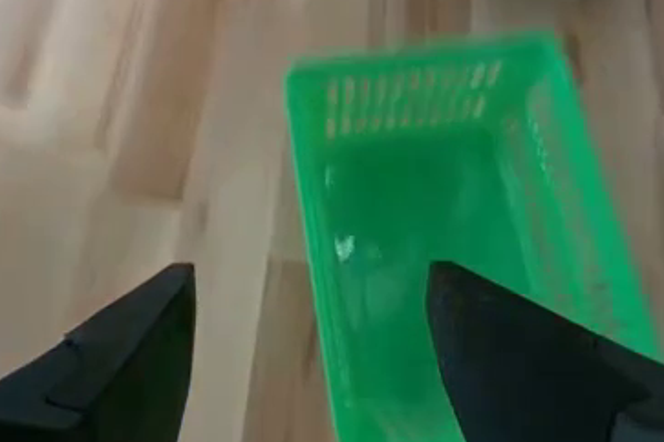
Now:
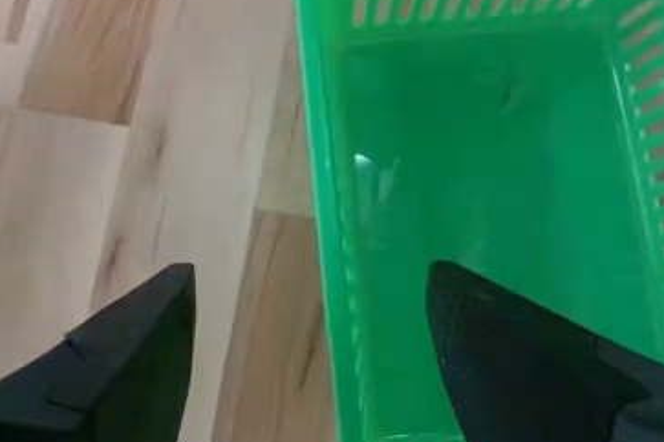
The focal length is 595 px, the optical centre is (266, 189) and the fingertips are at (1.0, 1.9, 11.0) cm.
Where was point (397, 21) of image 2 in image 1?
[356, 132]
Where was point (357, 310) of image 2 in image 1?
[337, 320]
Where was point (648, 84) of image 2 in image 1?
[518, 164]
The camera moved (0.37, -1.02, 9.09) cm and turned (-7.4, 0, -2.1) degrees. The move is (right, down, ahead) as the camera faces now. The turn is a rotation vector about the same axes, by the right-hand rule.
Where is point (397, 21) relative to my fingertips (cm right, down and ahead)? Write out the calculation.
Same point in image 1: (356, 132)
Lens distortion: small
With the camera's turn undone = (356, 132) rotated by (7.4, 0, 2.1) degrees = (361, 56)
Parallax in x = 361 - 397 = -36 px
Pixels from centre = 361 - 266 = 95 px
Depth = (focal length · move right - pixels from centre · move ahead) / parallax = (595 · 0.37 - 95 · 9.09) / (-36) = (220.15 - 863.55) / (-36) = -643.4 / (-36) = 17.9 cm
Right of the camera = (x - centre x) · depth / focal length = (397 - 266) · 17.9 / 595 = 3.9 cm
Down from the camera = (y - centre y) · depth / focal length = (21 - 189) · 17.9 / 595 = -5.1 cm
Offset = (right, down, depth) - fingertips = (3.9, -5.1, 17.9) - (1.0, 1.9, 11.0) = (2.9, -7.0, 6.9) cm
Between the fingers? no
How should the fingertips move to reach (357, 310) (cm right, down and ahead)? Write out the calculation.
Same point in image 1: (337, 320)
Lens distortion: small
With the camera's turn undone = (337, 320) rotated by (7.4, 0, 2.1) degrees = (332, 244)
Parallax in y = 244 - 310 = -66 px
Pixels from centre = 244 - 189 = 55 px
Depth = (focal length · move down - pixels from centre · move ahead) / parallax = (595 · (-1.02) - 55 · 9.09) / (-66) = (-606.9 - 499.95) / (-66) = -1106.85 / (-66) = 16.8 cm
Right of the camera = (x - centre x) · depth / focal length = (357 - 266) · 16.8 / 595 = 2.6 cm
Down from the camera = (y - centre y) · depth / focal length = (310 - 189) · 16.8 / 595 = 3.4 cm
Offset = (right, down, depth) - fingertips = (2.6, 3.4, 16.8) - (1.0, 1.9, 11.0) = (1.6, 1.5, 5.8) cm
Between the fingers? no
